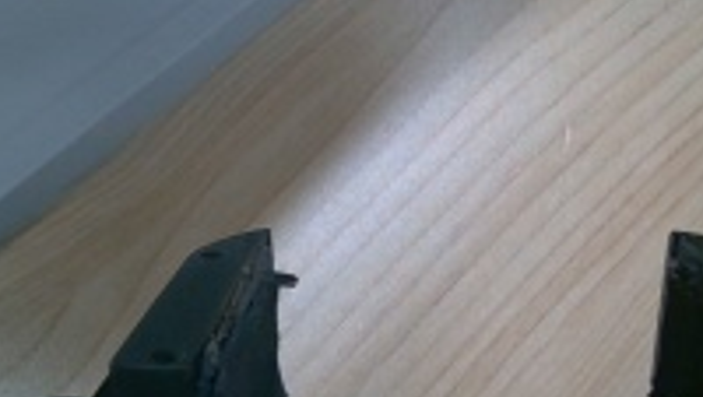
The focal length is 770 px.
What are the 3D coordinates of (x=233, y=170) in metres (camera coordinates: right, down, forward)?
(-0.026, -0.006, 0.175)

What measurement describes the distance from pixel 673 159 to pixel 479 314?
68 millimetres

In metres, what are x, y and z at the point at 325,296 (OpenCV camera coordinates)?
(-0.006, 0.022, 0.165)

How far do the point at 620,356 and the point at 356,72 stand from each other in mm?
92

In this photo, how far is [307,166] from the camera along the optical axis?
0.581 feet

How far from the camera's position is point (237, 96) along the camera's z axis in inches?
7.17

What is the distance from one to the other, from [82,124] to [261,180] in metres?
0.039

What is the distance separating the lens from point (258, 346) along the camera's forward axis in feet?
0.305

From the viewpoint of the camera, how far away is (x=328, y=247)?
170mm

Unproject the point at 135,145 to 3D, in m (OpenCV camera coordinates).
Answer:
(-0.048, -0.011, 0.174)

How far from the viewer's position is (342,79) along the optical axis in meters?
0.188

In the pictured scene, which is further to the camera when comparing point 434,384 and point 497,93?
point 497,93

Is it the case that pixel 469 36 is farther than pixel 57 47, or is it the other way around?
pixel 469 36

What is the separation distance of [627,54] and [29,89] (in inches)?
5.72

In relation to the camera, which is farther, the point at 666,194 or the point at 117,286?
the point at 666,194

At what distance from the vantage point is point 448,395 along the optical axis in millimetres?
160

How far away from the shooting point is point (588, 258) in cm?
17.7

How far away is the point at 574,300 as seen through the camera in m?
0.172

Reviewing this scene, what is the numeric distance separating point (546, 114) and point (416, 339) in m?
0.068

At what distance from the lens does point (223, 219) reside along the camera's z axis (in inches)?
6.67

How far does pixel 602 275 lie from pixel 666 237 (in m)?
0.021
